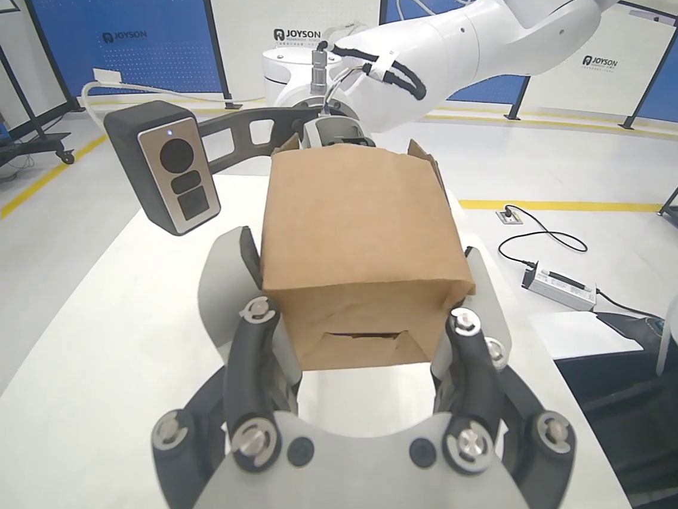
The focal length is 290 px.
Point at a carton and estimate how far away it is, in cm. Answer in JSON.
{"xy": [358, 199], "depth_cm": 12.0}
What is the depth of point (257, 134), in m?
0.21
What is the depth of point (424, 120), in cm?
280.7
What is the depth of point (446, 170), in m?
2.06
